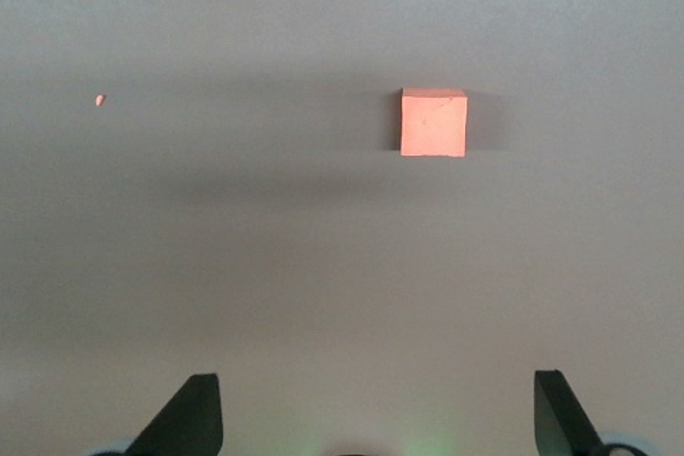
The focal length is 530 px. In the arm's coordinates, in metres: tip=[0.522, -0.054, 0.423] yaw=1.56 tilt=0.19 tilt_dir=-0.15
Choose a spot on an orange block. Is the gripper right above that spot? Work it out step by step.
Orange block: at (432, 121)
Spot straight below the gripper: (408, 131)
Offset right in the image ~ 0.024 m
Offset up in the image ~ 0.008 m
Image right, in the arm's axes = (cos(yaw), sin(yaw)) = (cos(1.56), sin(1.56)) = (0.011, 1.000)
Image up, in the arm's axes = (-sin(yaw), cos(yaw)) = (-1.000, 0.011)
Move = offset right * image right + offset up * image up = 0.024 * (0.011, 1.000) + 0.008 * (-1.000, 0.011) = (-0.008, 0.024) m
New position = tip + move = (0.522, -0.054) + (-0.008, 0.024) = (0.514, -0.030) m
Length of the move = sqrt((-0.008)**2 + 0.024**2) = 0.025 m
Lined up (within 0.02 m)? 0.025 >= 0.02, so no
